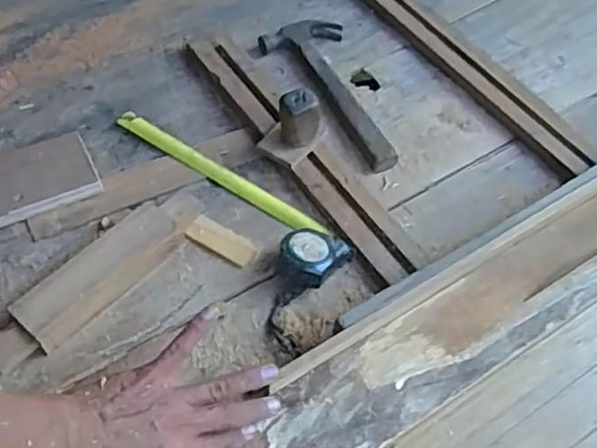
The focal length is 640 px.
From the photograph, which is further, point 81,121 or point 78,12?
point 78,12

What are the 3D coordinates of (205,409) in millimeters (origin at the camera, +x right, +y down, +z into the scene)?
(-71, 142, 494)

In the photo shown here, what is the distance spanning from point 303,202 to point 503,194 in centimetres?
23.0

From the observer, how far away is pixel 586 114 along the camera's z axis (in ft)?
2.71

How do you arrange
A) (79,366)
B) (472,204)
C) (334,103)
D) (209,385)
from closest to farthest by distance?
(209,385)
(79,366)
(472,204)
(334,103)

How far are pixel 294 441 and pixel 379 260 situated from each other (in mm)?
209

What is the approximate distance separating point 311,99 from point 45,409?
40.9cm

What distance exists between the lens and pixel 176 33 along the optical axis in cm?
89.0

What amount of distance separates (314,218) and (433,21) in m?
0.39

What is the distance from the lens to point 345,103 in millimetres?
783

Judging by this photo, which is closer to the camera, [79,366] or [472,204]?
[79,366]

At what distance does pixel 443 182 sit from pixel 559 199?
0.14 metres

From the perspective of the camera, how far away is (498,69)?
2.788 feet

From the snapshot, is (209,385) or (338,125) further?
(338,125)

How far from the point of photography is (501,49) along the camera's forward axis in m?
0.89

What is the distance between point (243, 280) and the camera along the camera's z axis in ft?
2.16

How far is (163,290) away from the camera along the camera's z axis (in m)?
0.65

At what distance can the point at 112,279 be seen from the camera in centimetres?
62.6

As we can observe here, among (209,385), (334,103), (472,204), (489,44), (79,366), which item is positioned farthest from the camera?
(489,44)

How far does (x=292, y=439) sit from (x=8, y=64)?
628 mm

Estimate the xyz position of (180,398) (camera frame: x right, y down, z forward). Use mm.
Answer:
(-90, 133, 491)

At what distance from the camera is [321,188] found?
71.2cm

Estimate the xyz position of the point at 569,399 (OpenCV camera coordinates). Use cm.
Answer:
(25.6, 16.5, 59.9)
